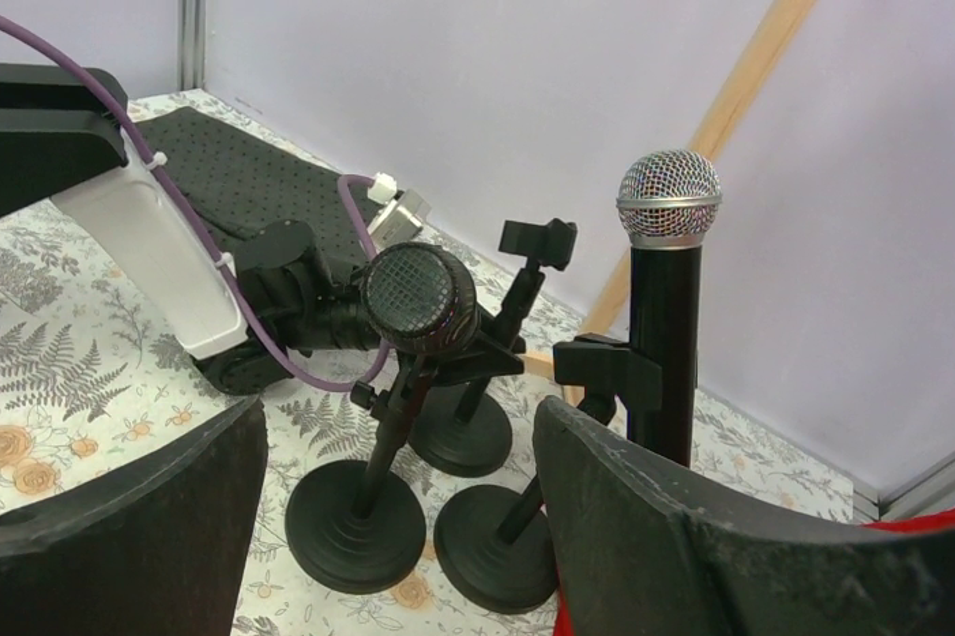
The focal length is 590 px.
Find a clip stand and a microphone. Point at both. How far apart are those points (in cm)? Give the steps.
Clip stand: at (491, 534), depth ≈ 48.1 cm
Microphone: at (670, 187), depth ≈ 28.9 cm
Gap in the image plane ≈ 24.4 cm
Depth gap = 48.1 − 28.9 = 19.2 cm
Straight-line distance = √(gap in the image plane² + depth gap²) = √(24.4² + 19.2²) = 31.0 cm
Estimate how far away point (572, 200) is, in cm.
74.8
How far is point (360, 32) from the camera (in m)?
0.805
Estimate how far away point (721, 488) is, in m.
0.086
